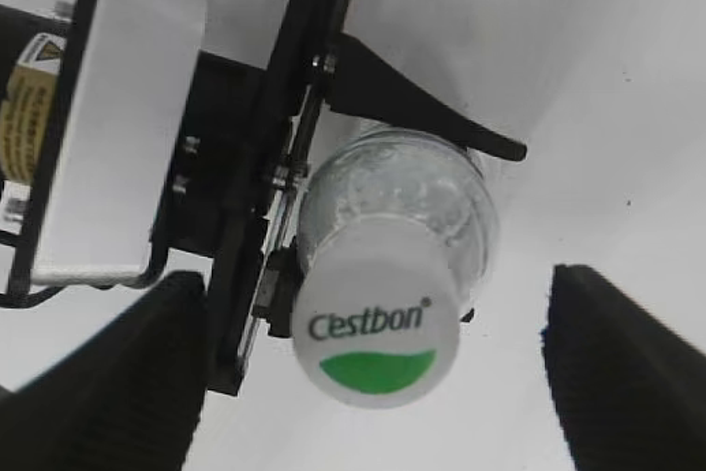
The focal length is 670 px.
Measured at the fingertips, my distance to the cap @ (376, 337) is 0.003 m.
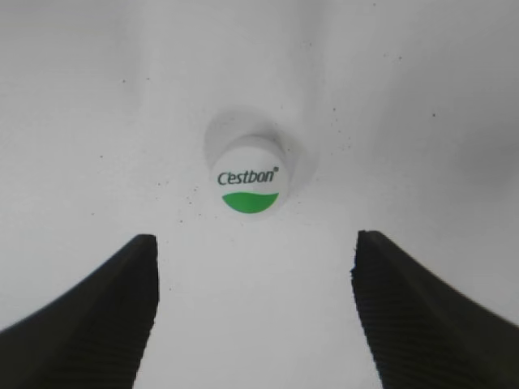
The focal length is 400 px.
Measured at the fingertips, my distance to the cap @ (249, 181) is 0.027 m.
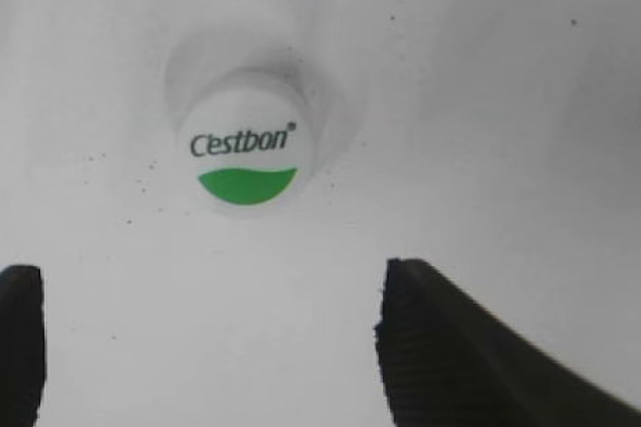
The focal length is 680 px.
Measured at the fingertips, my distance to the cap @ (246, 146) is 0.032 m.
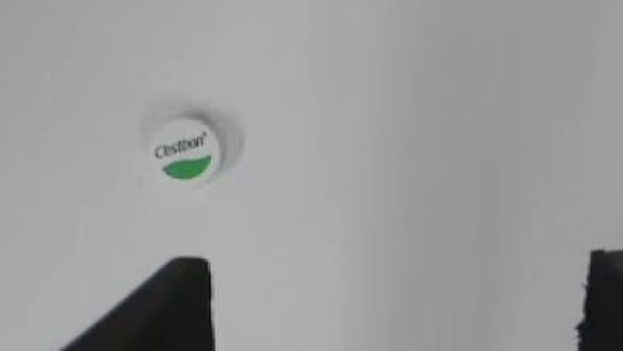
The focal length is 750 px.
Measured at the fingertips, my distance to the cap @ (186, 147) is 0.221 m.
